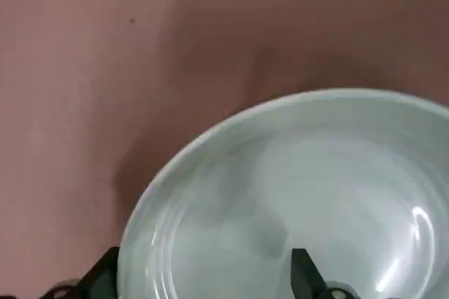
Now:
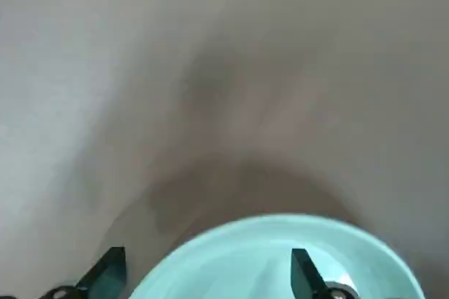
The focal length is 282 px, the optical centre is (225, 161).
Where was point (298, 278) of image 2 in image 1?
on the gripper
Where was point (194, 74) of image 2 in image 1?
out of view
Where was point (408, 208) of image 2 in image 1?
out of view
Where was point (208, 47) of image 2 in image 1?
out of view
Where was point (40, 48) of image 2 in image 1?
out of view
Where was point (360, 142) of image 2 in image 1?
out of view
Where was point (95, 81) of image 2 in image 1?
out of view
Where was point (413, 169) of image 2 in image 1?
out of view
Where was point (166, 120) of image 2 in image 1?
out of view
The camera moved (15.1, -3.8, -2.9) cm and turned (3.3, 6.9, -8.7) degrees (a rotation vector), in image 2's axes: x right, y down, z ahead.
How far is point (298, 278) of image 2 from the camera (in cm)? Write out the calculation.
In image 1: it moves with the camera, so can't triangulate
Depth ≈ 12.2 cm
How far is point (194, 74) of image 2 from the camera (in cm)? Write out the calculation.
In image 1: out of view, so can't triangulate
Depth ≈ 16.2 cm
